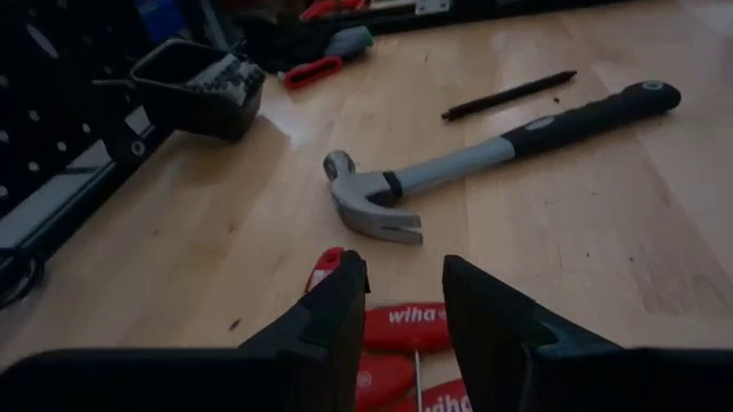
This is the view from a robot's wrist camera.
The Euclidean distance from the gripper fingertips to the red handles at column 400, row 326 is 0.097 metres.
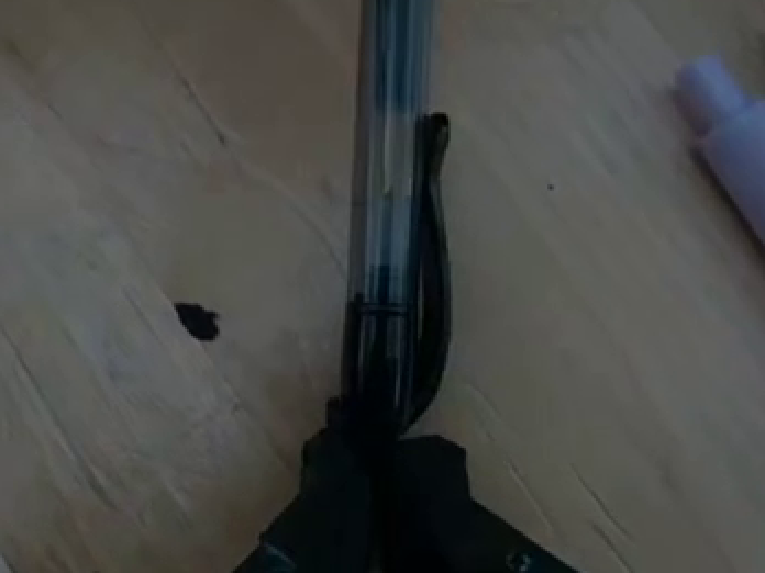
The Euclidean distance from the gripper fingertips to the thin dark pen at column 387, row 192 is 0.041 metres.
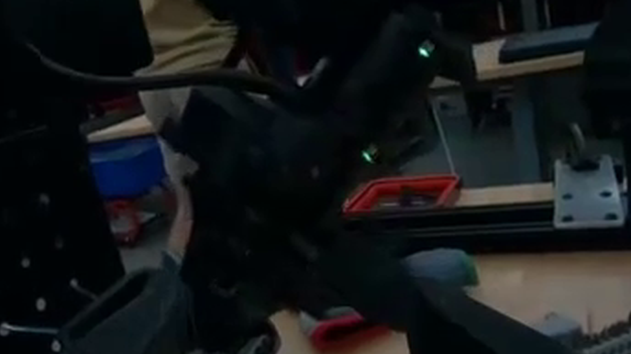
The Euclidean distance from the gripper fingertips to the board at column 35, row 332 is 0.320 metres.
